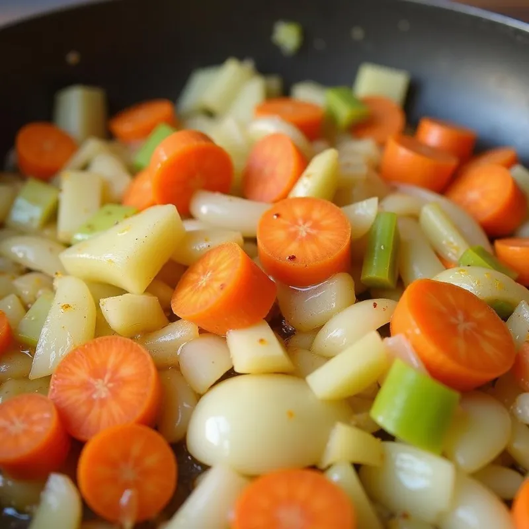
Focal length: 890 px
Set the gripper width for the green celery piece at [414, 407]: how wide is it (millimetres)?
16
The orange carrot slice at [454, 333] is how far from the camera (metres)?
0.186
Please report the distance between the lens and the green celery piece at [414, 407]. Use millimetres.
176
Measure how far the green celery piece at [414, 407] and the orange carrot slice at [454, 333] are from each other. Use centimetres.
2.0
